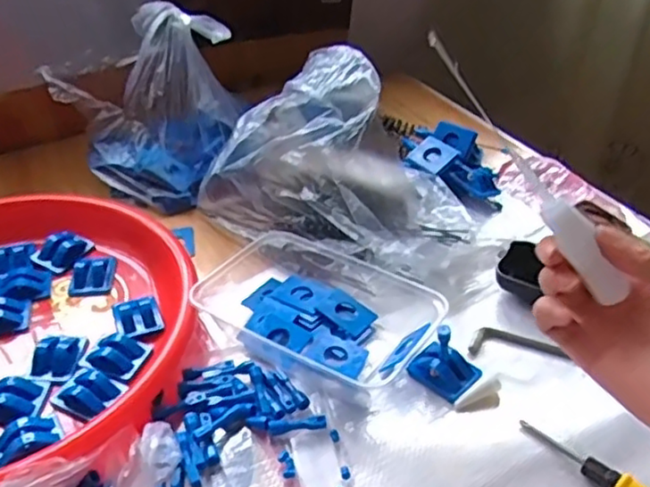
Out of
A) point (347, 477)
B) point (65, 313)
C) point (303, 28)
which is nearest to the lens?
point (347, 477)

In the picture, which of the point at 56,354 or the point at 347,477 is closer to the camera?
the point at 347,477

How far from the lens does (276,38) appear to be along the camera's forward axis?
0.846m

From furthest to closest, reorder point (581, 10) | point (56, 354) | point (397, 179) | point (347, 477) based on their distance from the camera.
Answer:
point (581, 10), point (397, 179), point (56, 354), point (347, 477)

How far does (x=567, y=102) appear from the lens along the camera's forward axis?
1.269 meters

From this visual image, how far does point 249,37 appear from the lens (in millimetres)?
834

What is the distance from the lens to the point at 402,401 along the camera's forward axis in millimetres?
460

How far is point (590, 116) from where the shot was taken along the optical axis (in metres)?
1.264

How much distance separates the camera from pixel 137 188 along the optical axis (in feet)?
2.086

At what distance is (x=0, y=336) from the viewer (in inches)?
19.98

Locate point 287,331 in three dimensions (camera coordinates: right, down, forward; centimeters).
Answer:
(-2.7, 6.5, 48.8)

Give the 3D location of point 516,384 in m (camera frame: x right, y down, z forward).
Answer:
(0.134, 0.099, 0.464)

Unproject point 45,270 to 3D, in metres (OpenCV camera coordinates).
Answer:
(-0.235, 0.023, 0.556)

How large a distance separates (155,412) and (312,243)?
0.605ft

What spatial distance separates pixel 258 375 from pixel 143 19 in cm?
34.7

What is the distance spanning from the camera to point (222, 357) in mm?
494

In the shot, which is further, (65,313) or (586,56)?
(586,56)

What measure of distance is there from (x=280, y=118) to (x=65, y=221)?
219mm

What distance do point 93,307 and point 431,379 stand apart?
273 mm

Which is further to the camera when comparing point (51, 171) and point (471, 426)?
point (51, 171)

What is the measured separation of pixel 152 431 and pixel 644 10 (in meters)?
1.044

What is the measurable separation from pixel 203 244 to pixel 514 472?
0.336m

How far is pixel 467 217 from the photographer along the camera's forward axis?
56.7 centimetres
